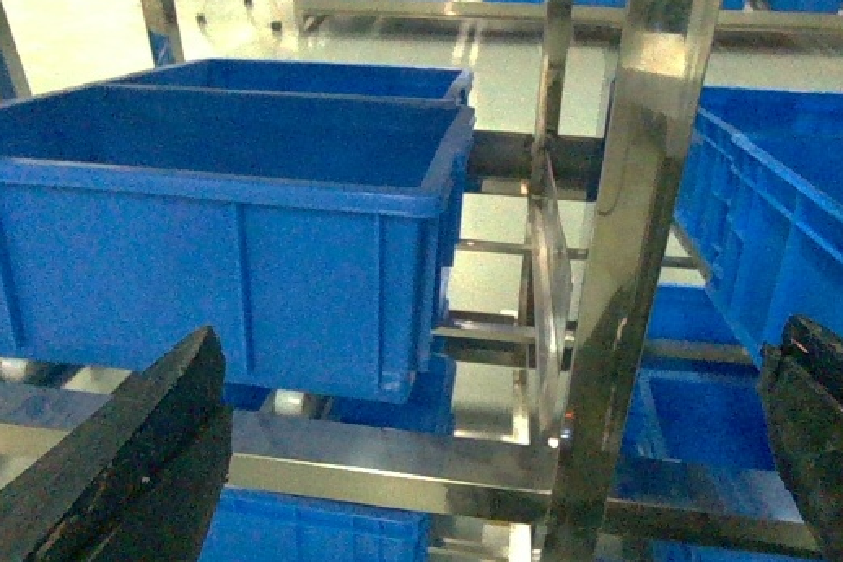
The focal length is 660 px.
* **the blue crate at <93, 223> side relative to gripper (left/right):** Left
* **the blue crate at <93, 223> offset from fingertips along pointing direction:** 0.319 metres
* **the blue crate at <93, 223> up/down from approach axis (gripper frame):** 0.180 metres down
